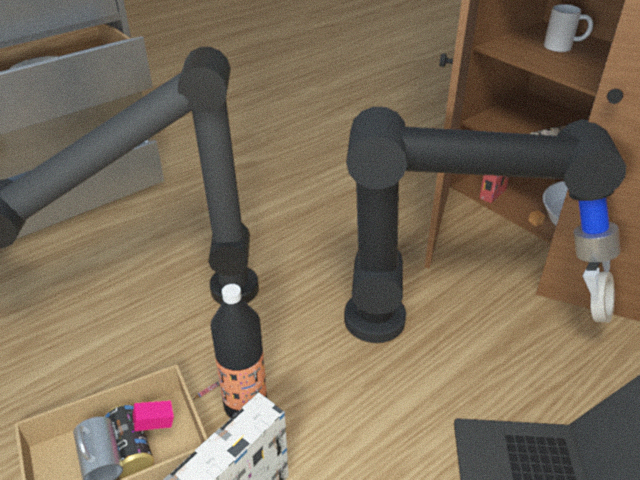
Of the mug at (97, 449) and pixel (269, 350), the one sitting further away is pixel (269, 350).
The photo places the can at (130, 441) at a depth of 42.6 inches.
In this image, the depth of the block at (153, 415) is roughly 43.5 inches.
